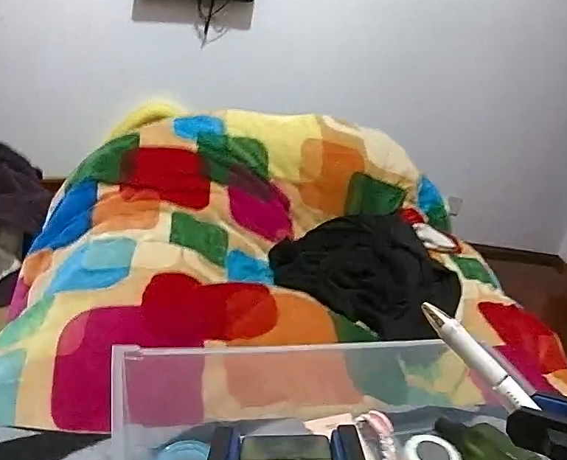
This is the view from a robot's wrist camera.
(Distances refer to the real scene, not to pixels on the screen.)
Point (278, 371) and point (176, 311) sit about 24.9 centimetres from each other.
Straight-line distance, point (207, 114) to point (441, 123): 127.9 centimetres.
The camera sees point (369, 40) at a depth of 164.4 centimetres.
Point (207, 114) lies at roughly 91.5 centimetres from the camera.
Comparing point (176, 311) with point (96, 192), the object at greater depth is point (96, 192).
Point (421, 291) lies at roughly 72.8 centimetres from the camera.
